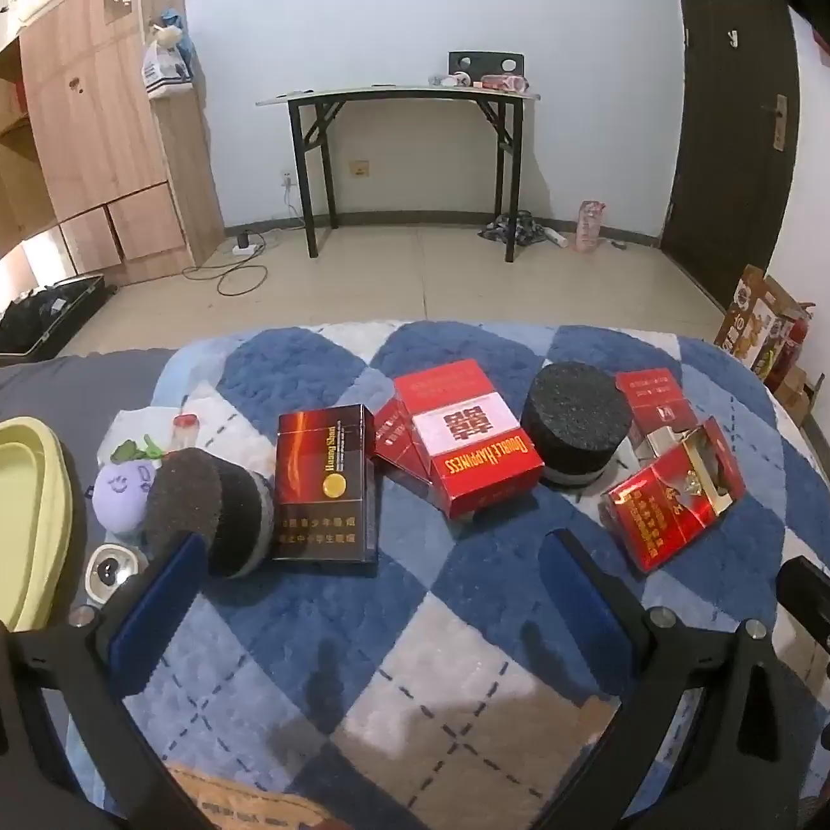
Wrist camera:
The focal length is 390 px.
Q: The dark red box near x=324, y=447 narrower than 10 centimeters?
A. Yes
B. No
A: A.
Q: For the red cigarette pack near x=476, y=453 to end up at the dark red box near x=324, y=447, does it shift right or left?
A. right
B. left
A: B.
